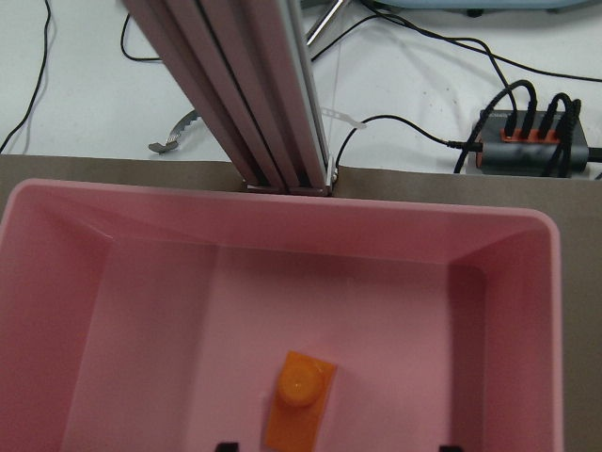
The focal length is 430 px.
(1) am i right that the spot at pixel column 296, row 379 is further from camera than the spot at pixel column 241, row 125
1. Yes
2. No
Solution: 1.
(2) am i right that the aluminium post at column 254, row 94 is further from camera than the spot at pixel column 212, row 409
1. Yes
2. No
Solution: 2.
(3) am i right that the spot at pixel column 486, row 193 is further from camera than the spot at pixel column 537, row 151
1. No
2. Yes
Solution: 1.
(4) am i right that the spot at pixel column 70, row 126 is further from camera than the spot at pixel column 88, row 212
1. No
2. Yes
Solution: 2.
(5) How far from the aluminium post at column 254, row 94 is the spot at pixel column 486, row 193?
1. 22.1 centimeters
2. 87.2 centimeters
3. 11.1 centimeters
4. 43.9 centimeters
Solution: 1.
